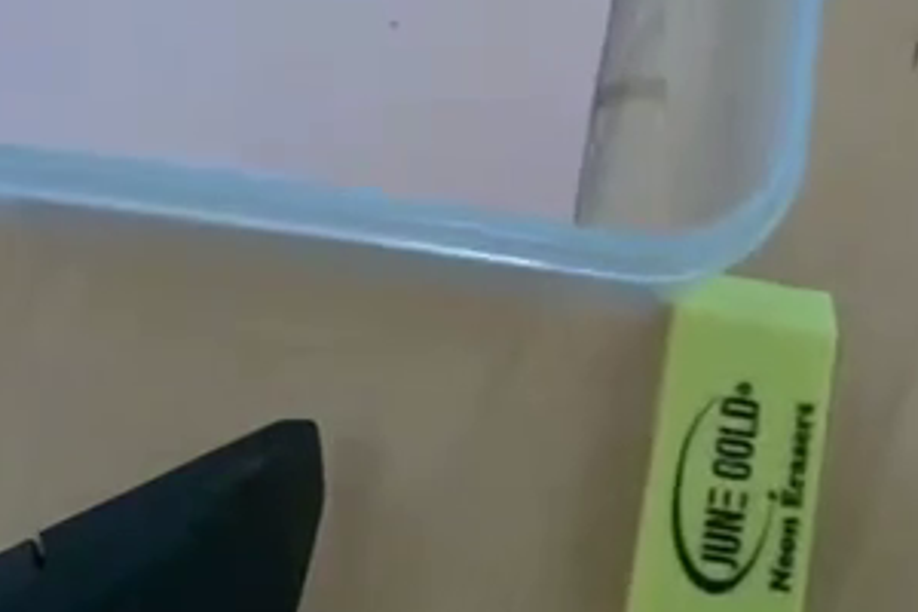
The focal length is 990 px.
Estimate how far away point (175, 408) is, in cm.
12.1
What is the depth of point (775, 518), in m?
0.118
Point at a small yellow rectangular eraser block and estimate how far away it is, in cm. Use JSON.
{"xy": [732, 485], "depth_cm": 12.0}
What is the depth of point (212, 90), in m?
0.129
